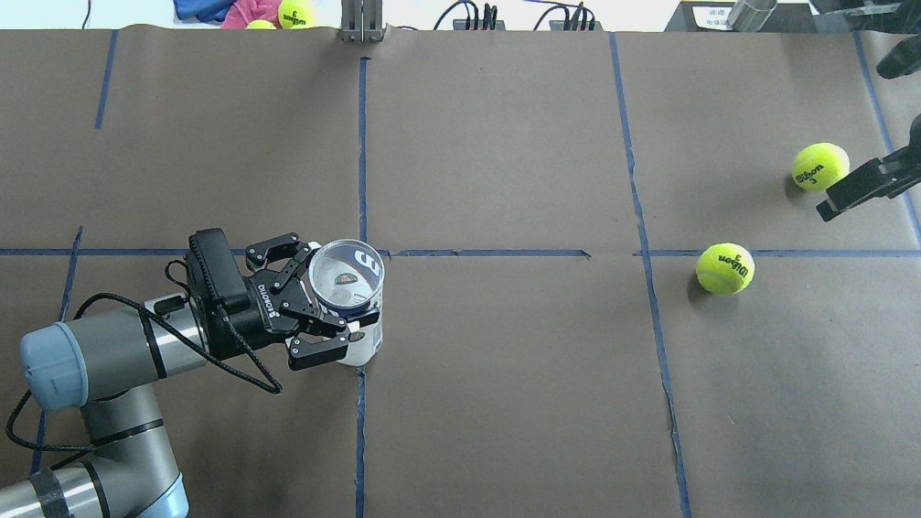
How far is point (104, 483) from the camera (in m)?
0.630
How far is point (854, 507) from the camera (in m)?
0.786
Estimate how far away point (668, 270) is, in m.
0.891
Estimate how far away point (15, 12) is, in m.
1.188
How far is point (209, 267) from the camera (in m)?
0.544
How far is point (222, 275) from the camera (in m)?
0.544
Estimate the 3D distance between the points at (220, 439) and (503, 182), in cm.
53.8
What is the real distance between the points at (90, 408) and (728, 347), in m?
0.788
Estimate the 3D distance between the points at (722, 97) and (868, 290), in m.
0.354
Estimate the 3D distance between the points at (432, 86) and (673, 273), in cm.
45.9
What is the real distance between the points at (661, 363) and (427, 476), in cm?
34.5
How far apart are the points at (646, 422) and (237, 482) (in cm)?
52.1
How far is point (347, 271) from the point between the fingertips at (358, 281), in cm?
6.4
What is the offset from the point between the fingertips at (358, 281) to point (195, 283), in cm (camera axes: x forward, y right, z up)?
-13.1, -13.7, -1.1
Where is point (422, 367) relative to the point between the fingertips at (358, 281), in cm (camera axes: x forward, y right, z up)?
16.1, 7.8, -10.1
